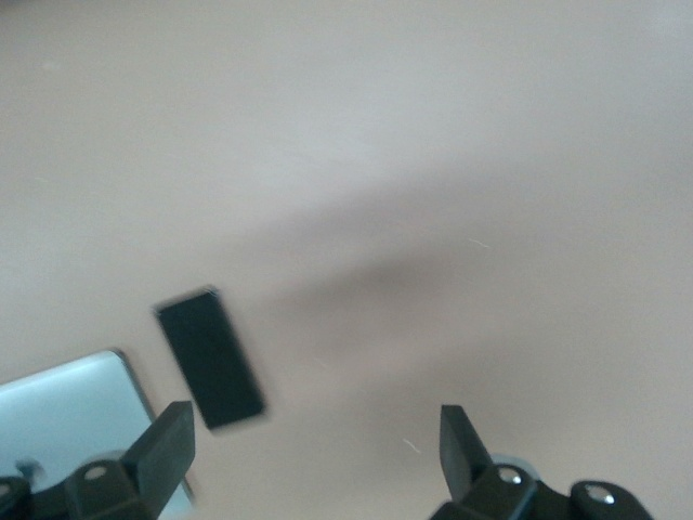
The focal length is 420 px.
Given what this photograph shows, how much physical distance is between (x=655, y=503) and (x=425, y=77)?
0.565 metres

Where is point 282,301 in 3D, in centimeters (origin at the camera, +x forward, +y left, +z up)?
(45.2, 7.2, -4.3)

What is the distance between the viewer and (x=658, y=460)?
0.491 metres

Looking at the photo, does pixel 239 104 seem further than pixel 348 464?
No

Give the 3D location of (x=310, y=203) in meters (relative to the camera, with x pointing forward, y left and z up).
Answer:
(0.432, 0.040, 0.060)

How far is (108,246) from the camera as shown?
0.441 metres

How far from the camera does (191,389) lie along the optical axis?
1.550 ft

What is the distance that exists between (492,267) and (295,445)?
0.994 ft

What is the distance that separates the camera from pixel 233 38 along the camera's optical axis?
0.402 meters

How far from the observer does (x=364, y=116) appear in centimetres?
41.5

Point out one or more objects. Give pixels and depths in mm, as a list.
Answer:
- phone [209, 358]: 464 mm

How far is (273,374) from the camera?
469 millimetres

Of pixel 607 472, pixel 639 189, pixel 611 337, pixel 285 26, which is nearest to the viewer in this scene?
pixel 285 26

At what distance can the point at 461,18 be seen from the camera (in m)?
0.398

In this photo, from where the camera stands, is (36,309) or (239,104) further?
(36,309)

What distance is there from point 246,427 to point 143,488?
0.396 metres

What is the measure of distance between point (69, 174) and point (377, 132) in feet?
1.043

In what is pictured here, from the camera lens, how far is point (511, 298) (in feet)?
1.480
